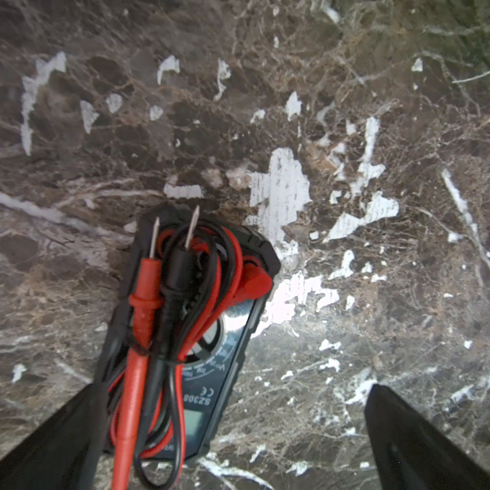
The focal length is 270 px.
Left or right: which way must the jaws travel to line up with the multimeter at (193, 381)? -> In this image, the multimeter at (193, 381) sits on the gripper's left.
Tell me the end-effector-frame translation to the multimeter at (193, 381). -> The hand-frame displacement from the fingertips to the multimeter at (193, 381) is 2.0cm left, 2.4cm down and 2.6cm forward.
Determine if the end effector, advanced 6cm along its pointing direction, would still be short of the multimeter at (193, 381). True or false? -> False.
